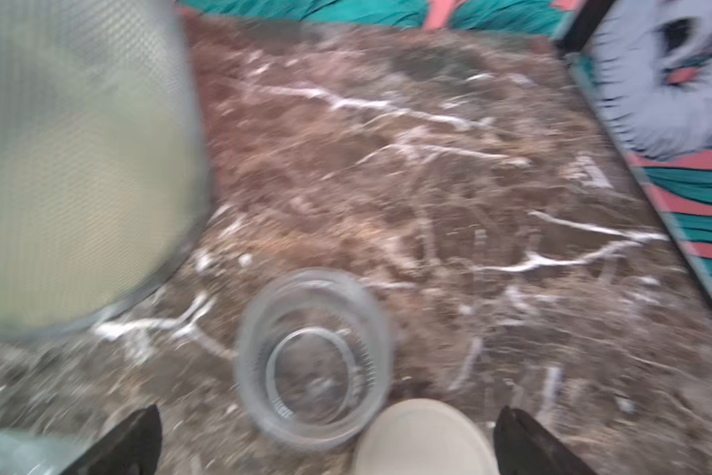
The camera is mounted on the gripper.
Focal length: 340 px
Prompt: Does the beige lid at 427,465 lie on the left-hand or right-hand side of the gripper?
1. right
2. left
Response: 1.

Prompt: Is the lidless squat jar at 311,360 right of the gripper or left of it?
1. left
2. right
Response: 1.

Prompt: Based on the wrist camera, what up or down move of the end effector aligns it with the beige lid at 427,465?
1. up: 10 cm
2. down: 10 cm
Response: 2.

Prompt: By how much should the gripper move forward to bring its tips level with the lidless squat jar at 311,360?
1. 10 cm
2. 1 cm
3. 3 cm
4. 5 cm
Response: 1.

